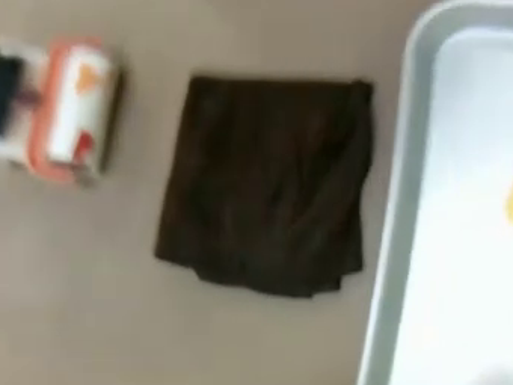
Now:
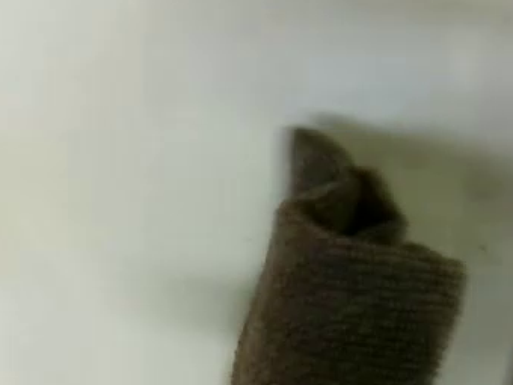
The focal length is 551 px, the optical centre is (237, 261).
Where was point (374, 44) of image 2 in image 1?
[324, 28]
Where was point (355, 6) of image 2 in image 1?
[317, 15]
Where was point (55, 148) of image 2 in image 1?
[175, 85]
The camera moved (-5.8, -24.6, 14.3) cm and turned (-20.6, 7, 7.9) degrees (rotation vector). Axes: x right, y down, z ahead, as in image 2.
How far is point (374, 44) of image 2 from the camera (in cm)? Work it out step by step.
Same point in image 1: (324, 28)
Lens distortion: too large to triangulate
Estimated depth ≈ 17.5 cm
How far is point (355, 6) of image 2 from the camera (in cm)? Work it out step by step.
Same point in image 1: (317, 15)
Lens distortion: too large to triangulate
Estimated depth ≈ 17.3 cm
